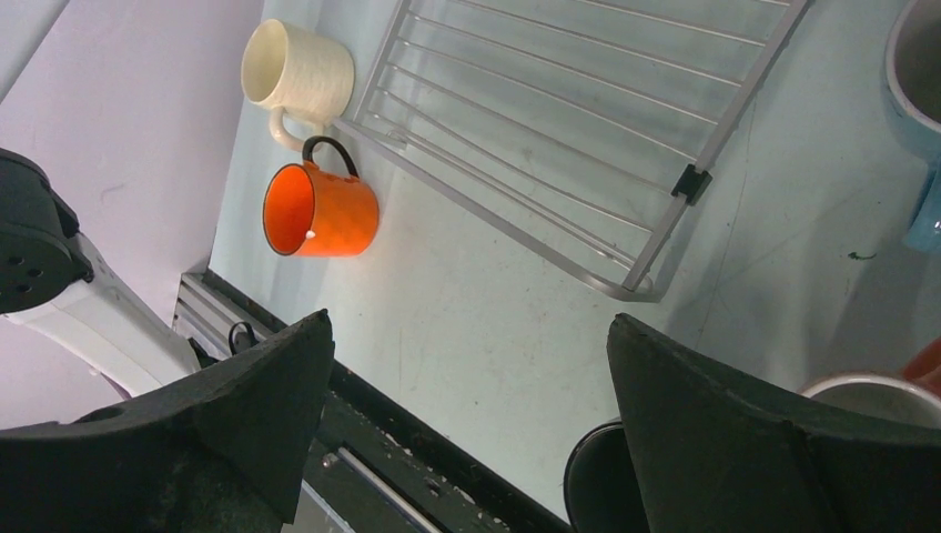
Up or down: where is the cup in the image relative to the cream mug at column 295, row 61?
Down.
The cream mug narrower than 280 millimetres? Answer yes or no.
Yes.
